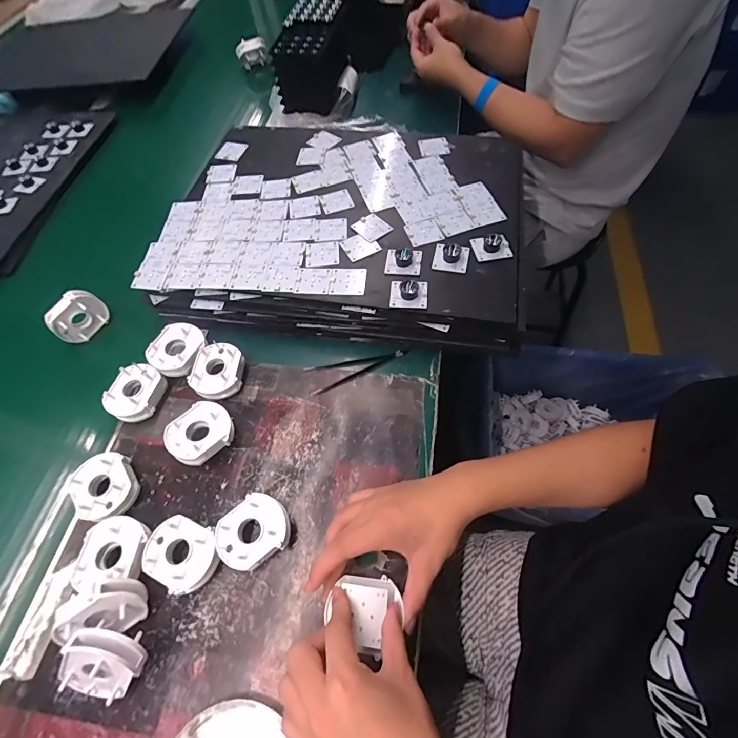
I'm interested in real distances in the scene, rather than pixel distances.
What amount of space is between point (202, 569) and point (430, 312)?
1.174 ft

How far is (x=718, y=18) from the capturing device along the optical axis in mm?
575

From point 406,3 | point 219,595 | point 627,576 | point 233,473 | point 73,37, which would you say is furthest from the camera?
point 73,37

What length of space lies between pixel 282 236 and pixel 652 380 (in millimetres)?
984

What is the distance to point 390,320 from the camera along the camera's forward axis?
48.0cm

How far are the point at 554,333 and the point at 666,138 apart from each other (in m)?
0.559

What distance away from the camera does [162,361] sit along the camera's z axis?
0.490m

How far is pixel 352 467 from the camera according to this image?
1.457ft

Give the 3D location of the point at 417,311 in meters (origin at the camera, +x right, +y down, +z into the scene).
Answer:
(0.057, -0.068, 0.462)

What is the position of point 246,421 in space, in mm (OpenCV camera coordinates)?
(-150, 64, 482)

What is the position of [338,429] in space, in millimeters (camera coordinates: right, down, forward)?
(-36, 71, 467)

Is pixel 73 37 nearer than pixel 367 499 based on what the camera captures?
No

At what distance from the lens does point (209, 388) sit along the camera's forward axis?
18.89 inches

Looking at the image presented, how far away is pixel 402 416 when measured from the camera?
469mm

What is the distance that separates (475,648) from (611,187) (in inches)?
33.88

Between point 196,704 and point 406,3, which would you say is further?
point 406,3

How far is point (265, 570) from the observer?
40.1 centimetres

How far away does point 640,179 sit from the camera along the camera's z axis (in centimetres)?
81.3

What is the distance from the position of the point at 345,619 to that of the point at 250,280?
391 millimetres

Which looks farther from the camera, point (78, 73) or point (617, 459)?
point (78, 73)

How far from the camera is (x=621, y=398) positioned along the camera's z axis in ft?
3.586

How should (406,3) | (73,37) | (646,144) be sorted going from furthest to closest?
(73,37)
(406,3)
(646,144)

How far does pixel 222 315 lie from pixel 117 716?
0.419 meters
